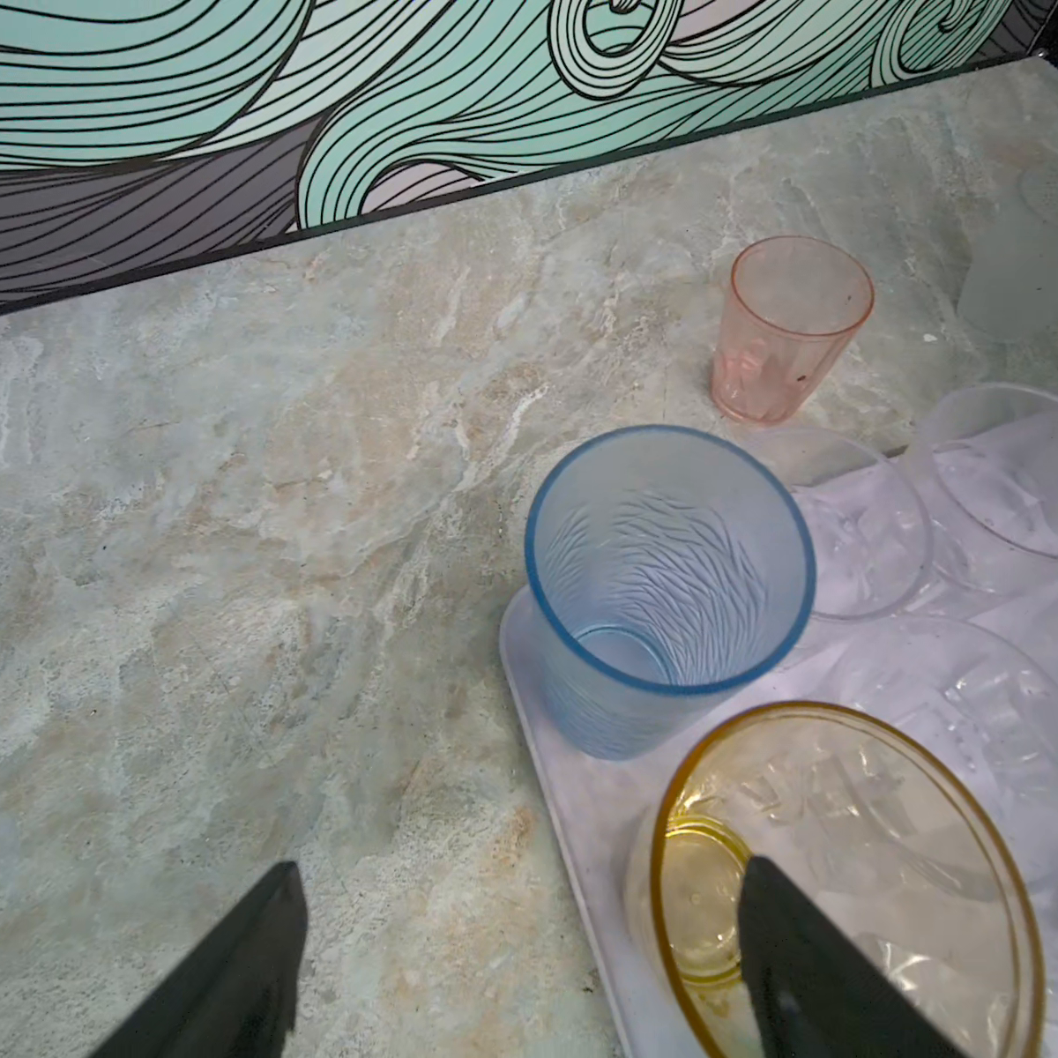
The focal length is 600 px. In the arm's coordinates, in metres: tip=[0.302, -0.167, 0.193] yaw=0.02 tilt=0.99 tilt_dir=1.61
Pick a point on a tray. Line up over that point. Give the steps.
Tray: pixel (597, 795)
Spot straight below the gripper: (531, 904)
Error right in the image ≈ 0.031 m
Error up in the image ≈ 0.040 m
Image right, in the arm's axes = (cos(yaw), sin(yaw)) = (cos(0.02), sin(0.02)) = (1.000, 0.020)
Image up, in the arm's axes = (-sin(yaw), cos(yaw)) = (-0.020, 1.000)
Move = error right × image right + error up × image up = 0.031 × (1.000, 0.020) + 0.040 × (-0.020, 1.000) = (0.030, 0.041) m
Goal = tip + move = (0.302, -0.167) + (0.030, 0.041) = (0.332, -0.126) m
Distance to move = √(0.030² + 0.041²) = 0.051 m
Lined up before the move (within 0.02 m)? 0.051 ≥ 0.02, so no
